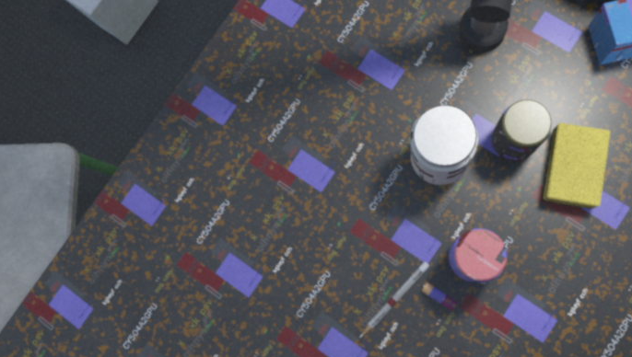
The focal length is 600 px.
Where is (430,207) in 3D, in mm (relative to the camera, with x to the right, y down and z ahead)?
(166, 42, 855)

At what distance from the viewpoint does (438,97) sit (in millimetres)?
878

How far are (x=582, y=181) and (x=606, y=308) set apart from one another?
0.18 meters

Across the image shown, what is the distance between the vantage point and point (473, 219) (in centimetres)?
84.2

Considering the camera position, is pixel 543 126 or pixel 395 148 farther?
pixel 395 148

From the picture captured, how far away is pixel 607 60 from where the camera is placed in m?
0.83

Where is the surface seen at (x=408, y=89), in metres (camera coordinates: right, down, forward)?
(0.139, -0.133, 0.887)

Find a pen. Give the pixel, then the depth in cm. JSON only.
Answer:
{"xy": [395, 297], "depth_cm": 83.4}

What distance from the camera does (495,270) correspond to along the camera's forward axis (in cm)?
72.8

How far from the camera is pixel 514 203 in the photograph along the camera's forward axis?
836 millimetres

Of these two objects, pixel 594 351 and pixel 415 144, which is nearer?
pixel 415 144

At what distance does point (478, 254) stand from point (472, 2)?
323 millimetres

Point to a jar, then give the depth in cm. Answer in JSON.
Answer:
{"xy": [521, 130], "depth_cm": 74.8}

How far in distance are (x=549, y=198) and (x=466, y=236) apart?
0.490 ft

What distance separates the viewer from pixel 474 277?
0.73m

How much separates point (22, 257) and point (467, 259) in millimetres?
1077

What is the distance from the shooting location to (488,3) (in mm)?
735

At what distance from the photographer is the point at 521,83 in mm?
861
